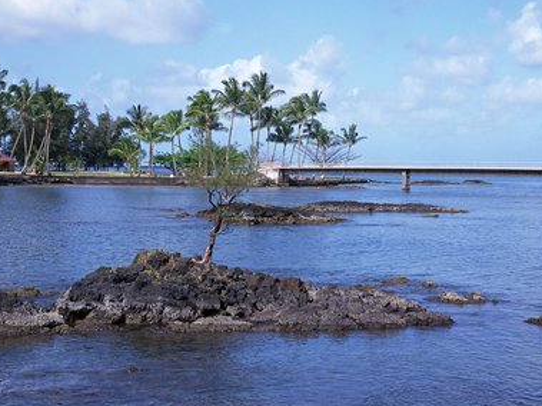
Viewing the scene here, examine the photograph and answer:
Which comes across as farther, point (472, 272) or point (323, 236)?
point (323, 236)

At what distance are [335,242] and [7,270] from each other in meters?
22.4

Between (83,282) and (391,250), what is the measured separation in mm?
24650

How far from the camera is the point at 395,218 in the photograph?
77.2 metres

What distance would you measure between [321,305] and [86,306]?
23.7ft

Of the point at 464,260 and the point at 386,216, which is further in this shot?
the point at 386,216

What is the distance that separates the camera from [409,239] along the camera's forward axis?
55328mm

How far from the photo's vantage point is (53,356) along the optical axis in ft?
71.3

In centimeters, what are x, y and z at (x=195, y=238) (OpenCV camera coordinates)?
(-499, 232, 5443)

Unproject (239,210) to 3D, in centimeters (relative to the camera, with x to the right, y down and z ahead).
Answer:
(-267, 67, 7036)

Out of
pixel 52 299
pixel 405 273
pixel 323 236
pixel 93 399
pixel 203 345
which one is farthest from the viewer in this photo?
pixel 323 236

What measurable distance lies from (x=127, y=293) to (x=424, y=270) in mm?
17871

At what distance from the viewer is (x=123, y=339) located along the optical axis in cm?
2350

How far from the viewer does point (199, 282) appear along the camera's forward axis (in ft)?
90.1

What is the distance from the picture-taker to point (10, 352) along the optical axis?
2222cm

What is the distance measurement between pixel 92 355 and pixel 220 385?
4.35 m

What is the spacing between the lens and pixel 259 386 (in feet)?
63.0

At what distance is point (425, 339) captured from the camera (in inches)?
935

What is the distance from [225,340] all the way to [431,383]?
657 cm

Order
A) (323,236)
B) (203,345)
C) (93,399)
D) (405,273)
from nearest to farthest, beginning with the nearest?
(93,399) → (203,345) → (405,273) → (323,236)

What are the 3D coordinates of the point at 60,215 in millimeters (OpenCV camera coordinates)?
(-17992, 1017, 71497)

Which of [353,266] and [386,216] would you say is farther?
[386,216]

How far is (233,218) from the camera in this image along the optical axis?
68473 mm
